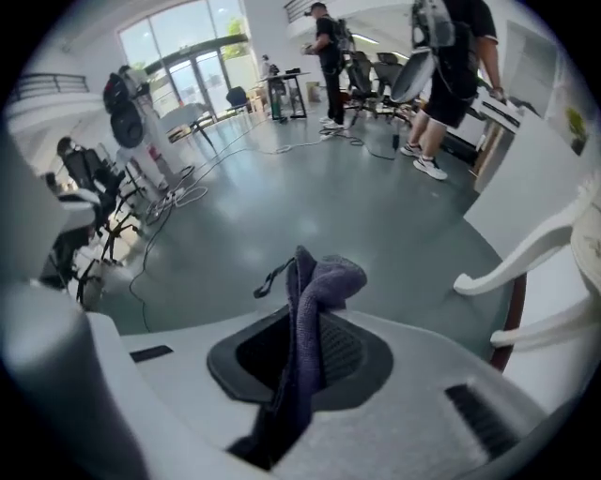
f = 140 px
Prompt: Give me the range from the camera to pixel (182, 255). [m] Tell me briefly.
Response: In camera coordinates, pixel (182, 255) has a depth of 0.673 m.

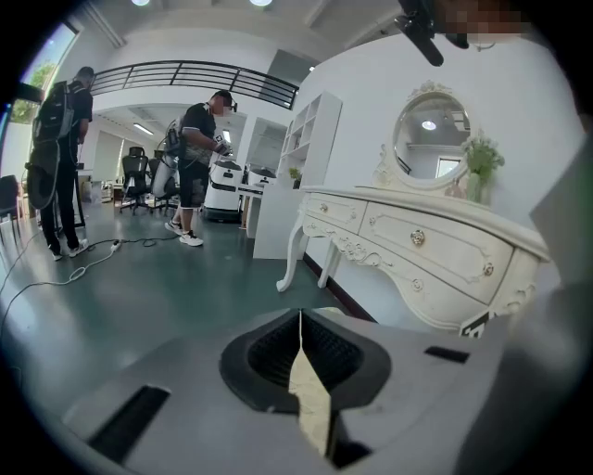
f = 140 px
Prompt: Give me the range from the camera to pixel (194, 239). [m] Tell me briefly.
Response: In camera coordinates, pixel (194, 239) has a depth of 1.309 m.

